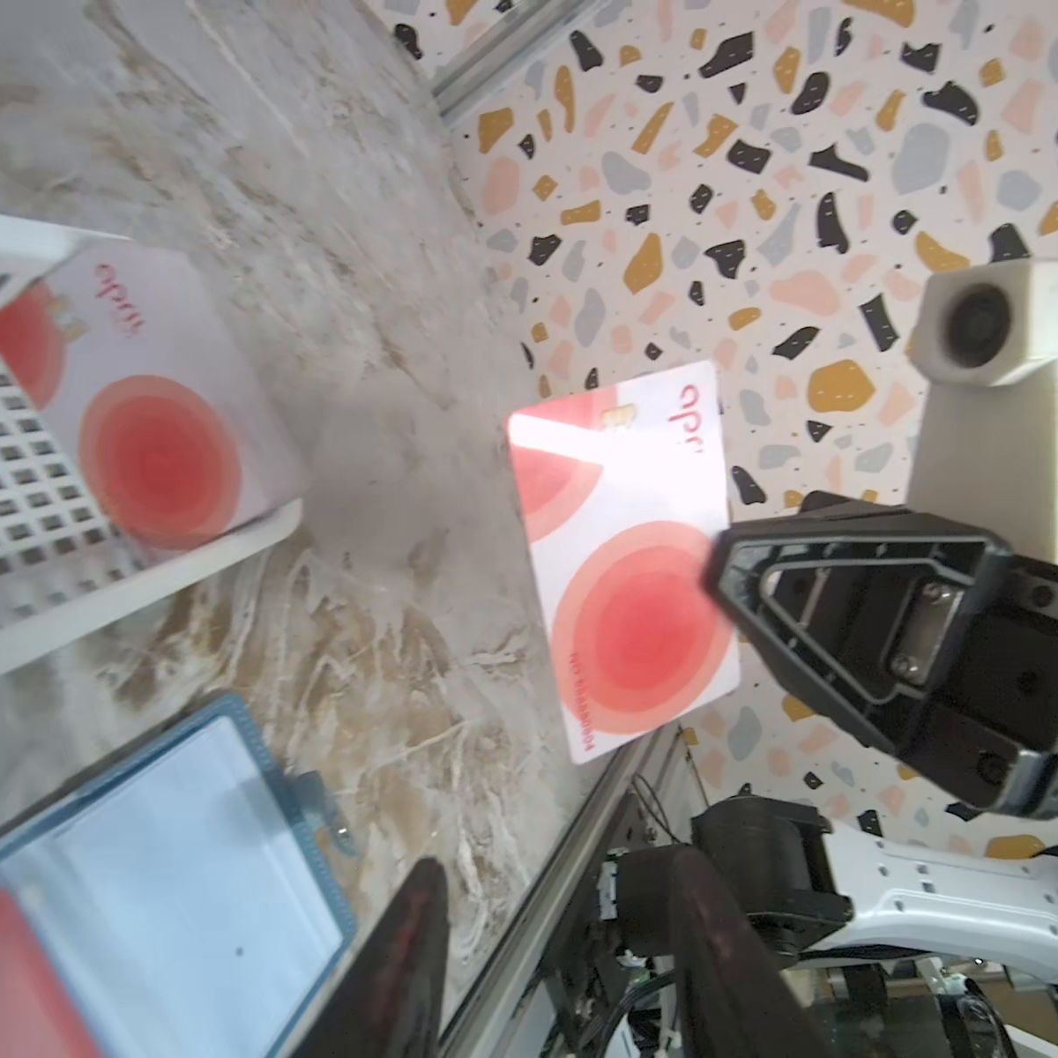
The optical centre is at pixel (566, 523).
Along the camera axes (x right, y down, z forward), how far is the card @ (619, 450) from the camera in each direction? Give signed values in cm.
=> (1.3, -2.3, 13.5)
